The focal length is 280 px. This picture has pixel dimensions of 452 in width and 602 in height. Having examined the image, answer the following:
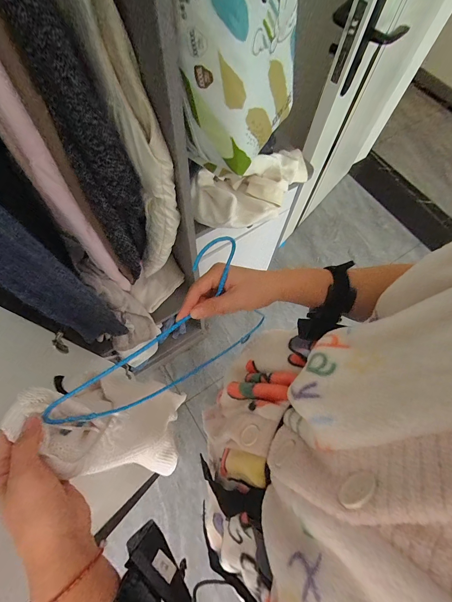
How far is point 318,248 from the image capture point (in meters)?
1.643

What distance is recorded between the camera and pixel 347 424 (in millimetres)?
193

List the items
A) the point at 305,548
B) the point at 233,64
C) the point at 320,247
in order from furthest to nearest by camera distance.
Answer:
the point at 320,247, the point at 233,64, the point at 305,548

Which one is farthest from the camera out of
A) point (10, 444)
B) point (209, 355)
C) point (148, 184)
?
point (209, 355)

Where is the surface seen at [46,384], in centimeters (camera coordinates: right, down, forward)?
(-41.9, 19.4, 65.2)

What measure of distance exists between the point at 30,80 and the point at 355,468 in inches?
18.29

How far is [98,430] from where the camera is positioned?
0.336 m

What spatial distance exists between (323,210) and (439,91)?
3.815 ft

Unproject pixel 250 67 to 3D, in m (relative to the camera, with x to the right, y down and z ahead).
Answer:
(0.030, -0.283, 0.333)

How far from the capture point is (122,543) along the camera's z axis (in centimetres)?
106.7

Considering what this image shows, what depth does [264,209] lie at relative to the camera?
0.649 metres

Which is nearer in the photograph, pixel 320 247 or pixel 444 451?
pixel 444 451

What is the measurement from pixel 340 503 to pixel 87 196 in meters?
0.466

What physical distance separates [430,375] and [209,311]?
0.222 metres

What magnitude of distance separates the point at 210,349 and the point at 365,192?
1.376m

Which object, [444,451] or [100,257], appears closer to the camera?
[444,451]

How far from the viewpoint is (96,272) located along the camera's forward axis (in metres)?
0.625

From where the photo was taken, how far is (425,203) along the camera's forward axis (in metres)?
1.752

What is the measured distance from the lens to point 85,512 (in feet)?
0.869

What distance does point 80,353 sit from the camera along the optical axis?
74.2cm

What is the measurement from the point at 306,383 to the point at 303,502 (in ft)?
0.279

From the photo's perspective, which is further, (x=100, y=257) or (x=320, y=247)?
(x=320, y=247)

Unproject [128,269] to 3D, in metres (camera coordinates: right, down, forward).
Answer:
(-0.220, -0.072, 0.625)
